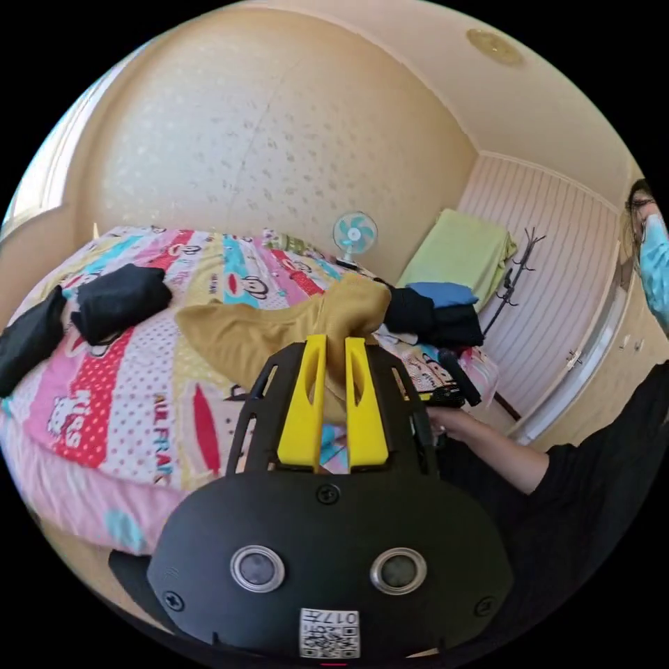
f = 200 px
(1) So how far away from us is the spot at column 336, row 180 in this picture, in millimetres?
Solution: 1337
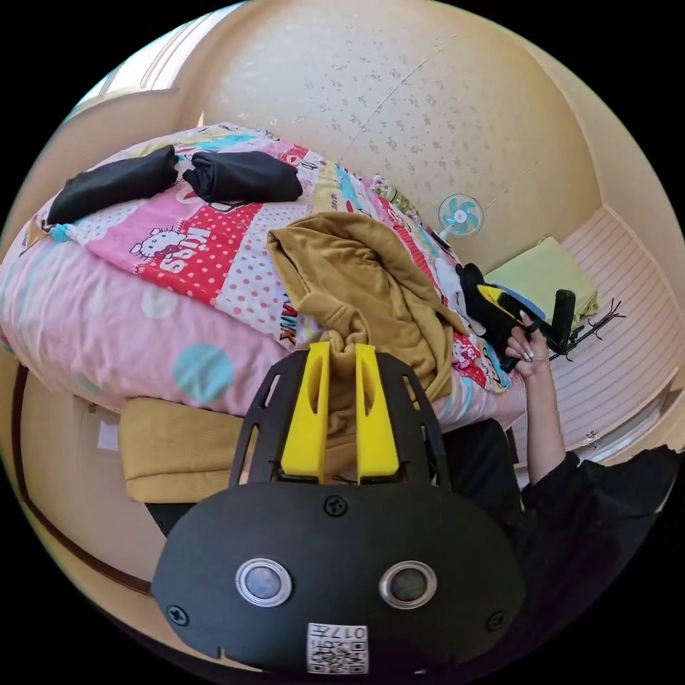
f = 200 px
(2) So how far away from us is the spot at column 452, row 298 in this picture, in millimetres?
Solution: 686
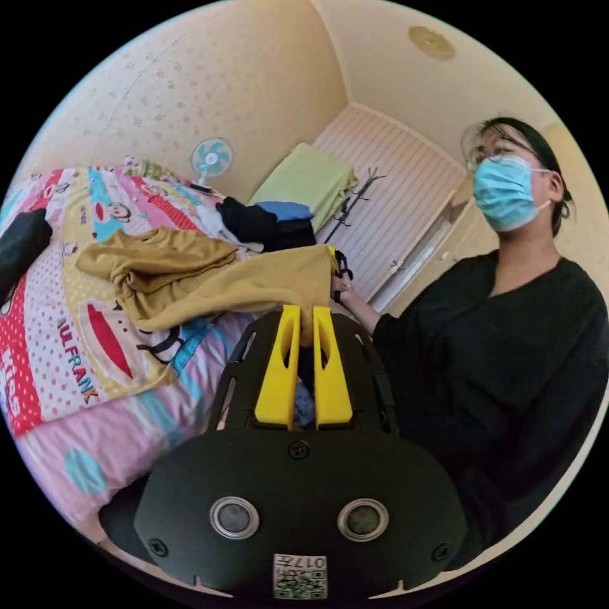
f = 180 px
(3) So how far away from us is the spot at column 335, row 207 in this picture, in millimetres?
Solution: 2156
